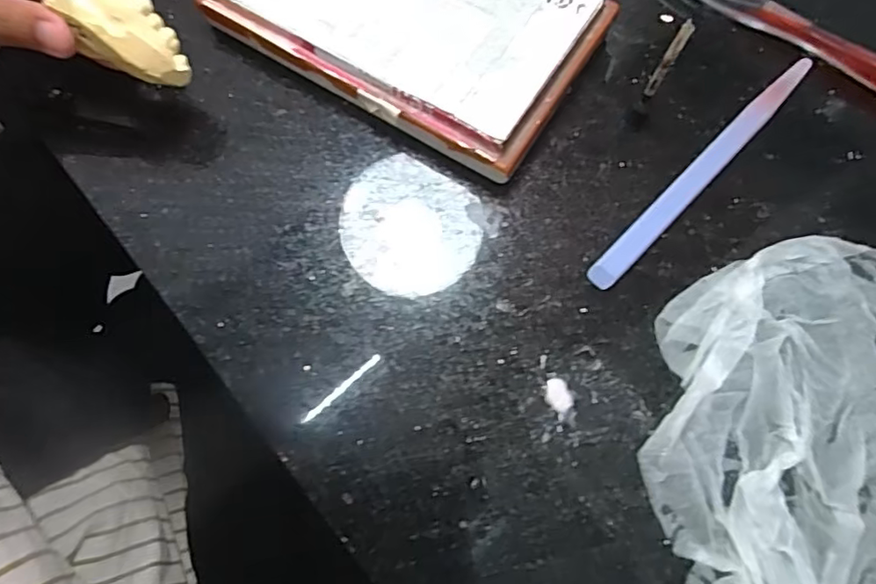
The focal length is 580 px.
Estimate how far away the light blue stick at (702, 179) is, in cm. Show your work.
Edges: (811, 60), (592, 287)
Real size ~ 12.2 cm
Size in pixels = sqrt((811 - 592)**2 + (287 - 60)**2) = 315 px
Distance = focal length * real size / size in pixels = 580 * 12.2 / 315 = 22.5 cm
